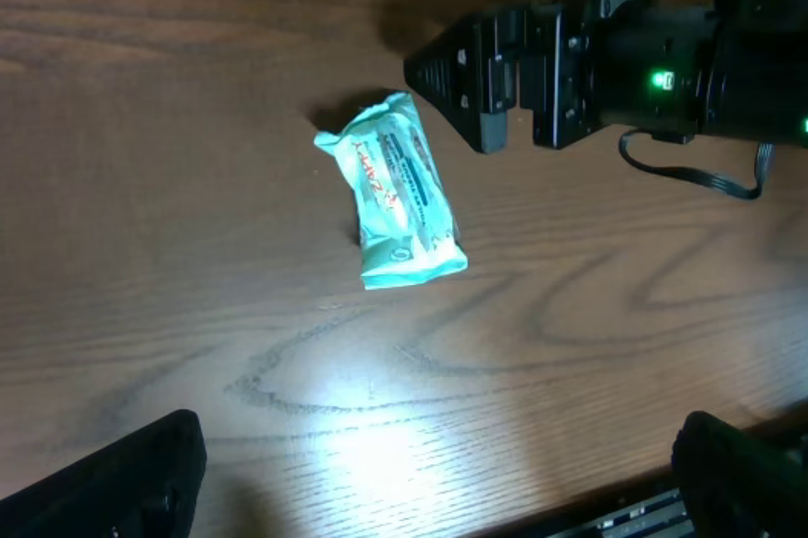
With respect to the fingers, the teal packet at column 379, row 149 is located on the left.
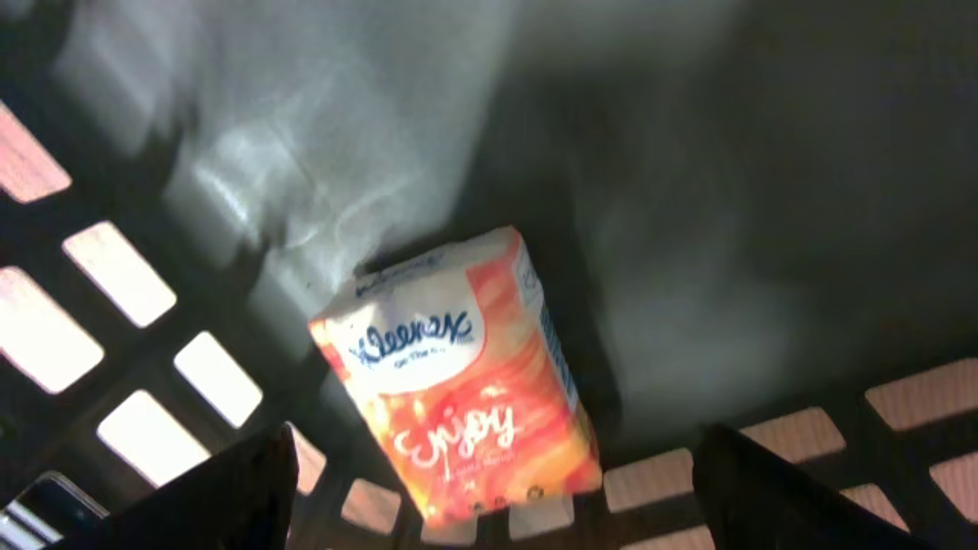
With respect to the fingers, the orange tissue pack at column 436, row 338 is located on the left.
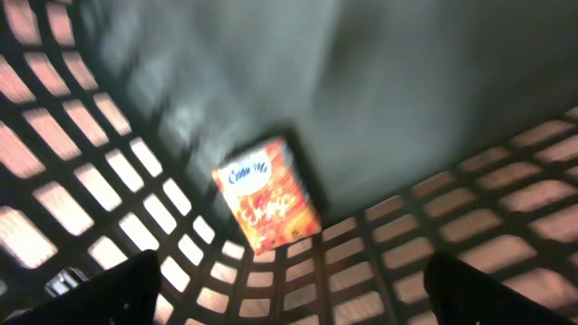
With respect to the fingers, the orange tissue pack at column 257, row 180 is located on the left.
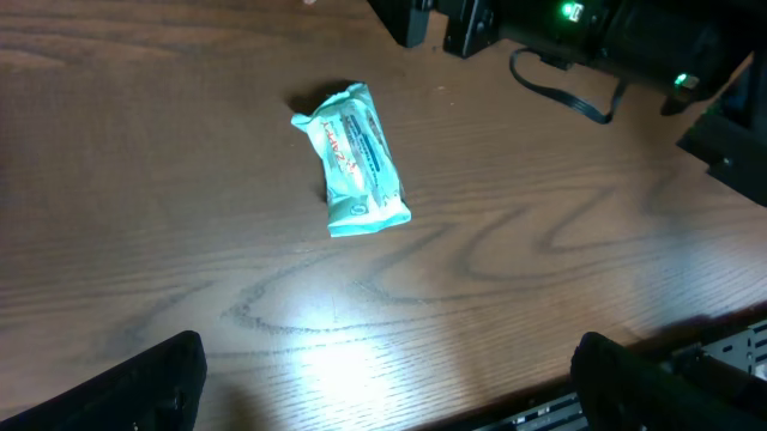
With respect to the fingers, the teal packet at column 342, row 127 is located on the left.
